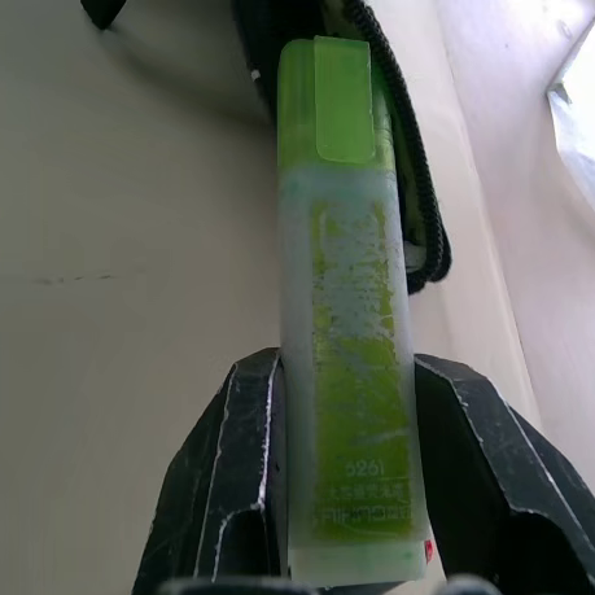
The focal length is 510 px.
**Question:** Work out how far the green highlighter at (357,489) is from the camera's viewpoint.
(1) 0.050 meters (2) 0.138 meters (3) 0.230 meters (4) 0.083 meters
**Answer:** (4)

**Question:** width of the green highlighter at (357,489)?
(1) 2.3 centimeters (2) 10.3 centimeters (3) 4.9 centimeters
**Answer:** (1)

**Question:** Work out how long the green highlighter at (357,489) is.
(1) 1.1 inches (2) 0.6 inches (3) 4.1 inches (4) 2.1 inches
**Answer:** (3)

